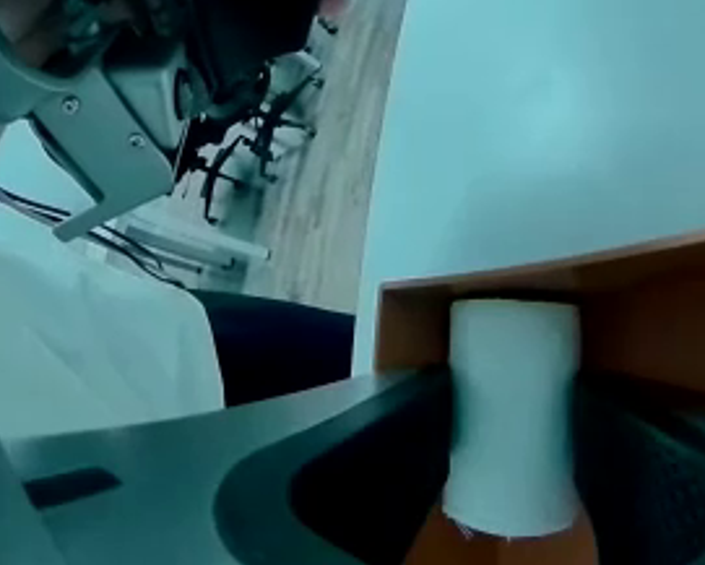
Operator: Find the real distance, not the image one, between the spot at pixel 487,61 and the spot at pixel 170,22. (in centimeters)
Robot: 15 cm
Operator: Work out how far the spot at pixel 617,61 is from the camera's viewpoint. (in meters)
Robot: 0.12 m
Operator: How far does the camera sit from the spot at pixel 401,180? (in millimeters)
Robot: 215 mm
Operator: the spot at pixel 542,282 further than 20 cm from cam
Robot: no
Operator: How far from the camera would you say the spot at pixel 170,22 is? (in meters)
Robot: 0.13 m
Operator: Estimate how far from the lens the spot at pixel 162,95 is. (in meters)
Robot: 0.13 m
